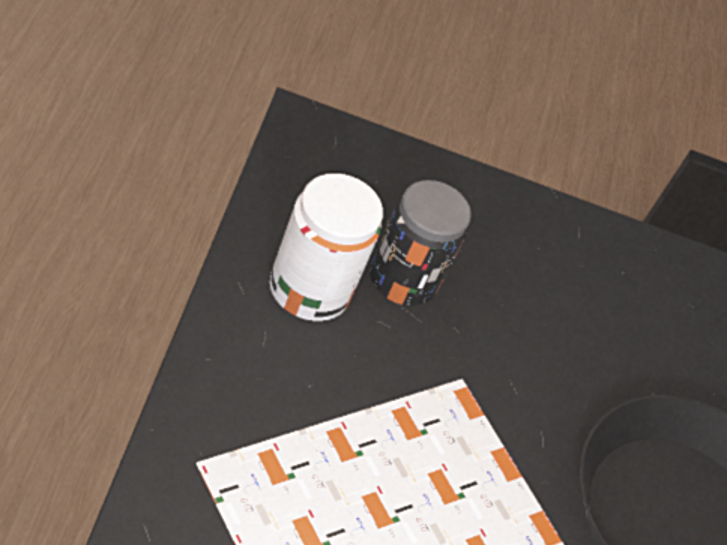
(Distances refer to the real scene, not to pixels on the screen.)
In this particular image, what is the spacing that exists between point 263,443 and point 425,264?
24.6cm

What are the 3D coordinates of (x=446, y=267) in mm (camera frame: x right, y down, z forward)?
(84, -5, 1406)

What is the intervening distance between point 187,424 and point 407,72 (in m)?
1.78

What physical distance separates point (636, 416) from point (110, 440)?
1069mm

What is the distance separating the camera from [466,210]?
4.522ft

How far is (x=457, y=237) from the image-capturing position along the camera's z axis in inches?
53.89

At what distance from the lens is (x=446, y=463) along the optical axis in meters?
1.33

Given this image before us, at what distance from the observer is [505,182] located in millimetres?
1594

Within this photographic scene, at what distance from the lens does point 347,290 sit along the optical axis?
1368 mm

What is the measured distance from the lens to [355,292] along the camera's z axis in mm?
1434

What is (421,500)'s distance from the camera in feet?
4.26

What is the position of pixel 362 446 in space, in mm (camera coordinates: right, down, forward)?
(-1, 166, 1319)

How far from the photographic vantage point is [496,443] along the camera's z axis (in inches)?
53.68

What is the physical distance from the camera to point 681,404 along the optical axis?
1406 millimetres

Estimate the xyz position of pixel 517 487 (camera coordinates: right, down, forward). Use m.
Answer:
(0.148, 0.207, 1.338)
